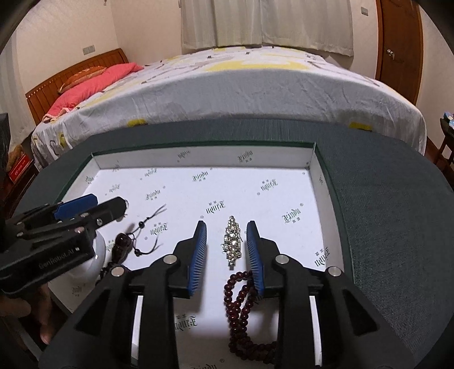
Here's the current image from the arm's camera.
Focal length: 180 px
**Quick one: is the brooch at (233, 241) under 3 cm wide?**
yes

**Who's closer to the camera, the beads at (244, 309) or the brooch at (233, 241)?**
The beads sits closer.

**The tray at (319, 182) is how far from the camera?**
It's roughly 15.2 cm from the lens.

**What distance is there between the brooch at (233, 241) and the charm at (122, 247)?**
I get 10.4 cm.

